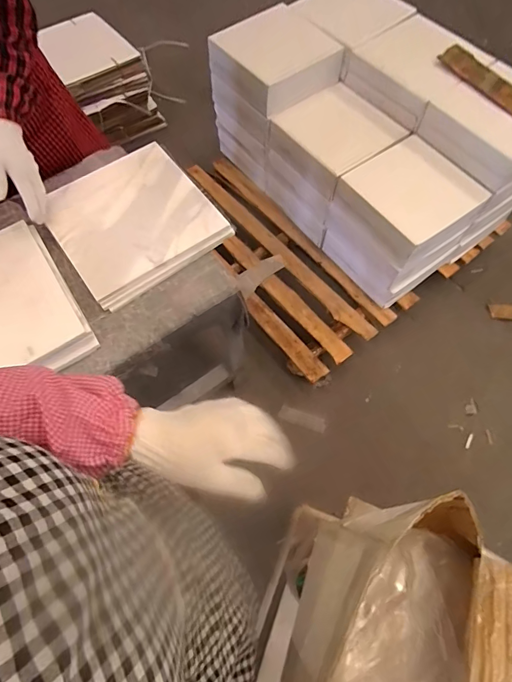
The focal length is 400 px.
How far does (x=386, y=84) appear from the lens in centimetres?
128.7

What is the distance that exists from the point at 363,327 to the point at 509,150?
65.5 cm

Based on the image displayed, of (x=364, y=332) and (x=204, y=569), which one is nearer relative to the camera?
(x=204, y=569)

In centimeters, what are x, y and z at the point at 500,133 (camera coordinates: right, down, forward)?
(71.8, -61.0, 117.5)

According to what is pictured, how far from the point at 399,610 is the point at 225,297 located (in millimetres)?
570

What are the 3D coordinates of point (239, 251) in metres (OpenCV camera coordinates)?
(-0.061, -0.320, 1.432)

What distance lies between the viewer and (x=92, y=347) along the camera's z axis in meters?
0.74

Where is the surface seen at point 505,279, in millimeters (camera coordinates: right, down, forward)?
(999, -246, 1600)

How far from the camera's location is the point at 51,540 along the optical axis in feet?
0.64

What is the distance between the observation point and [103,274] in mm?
780

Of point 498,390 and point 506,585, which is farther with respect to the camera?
point 498,390

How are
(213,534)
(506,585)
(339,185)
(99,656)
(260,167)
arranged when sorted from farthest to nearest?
1. (260,167)
2. (339,185)
3. (213,534)
4. (506,585)
5. (99,656)

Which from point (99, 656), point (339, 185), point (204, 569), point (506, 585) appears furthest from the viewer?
point (339, 185)

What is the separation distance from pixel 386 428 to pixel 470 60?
1.19 metres

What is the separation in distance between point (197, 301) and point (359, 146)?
893 mm

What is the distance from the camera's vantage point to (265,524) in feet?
4.15

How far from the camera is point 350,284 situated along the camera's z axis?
1394mm

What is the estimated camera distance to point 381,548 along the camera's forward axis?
37.9cm

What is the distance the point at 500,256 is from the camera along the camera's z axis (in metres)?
1.64

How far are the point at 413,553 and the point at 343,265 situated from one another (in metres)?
1.04

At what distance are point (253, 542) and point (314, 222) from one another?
1.10 metres

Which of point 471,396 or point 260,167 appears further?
point 260,167

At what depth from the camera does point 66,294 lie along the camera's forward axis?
733 mm
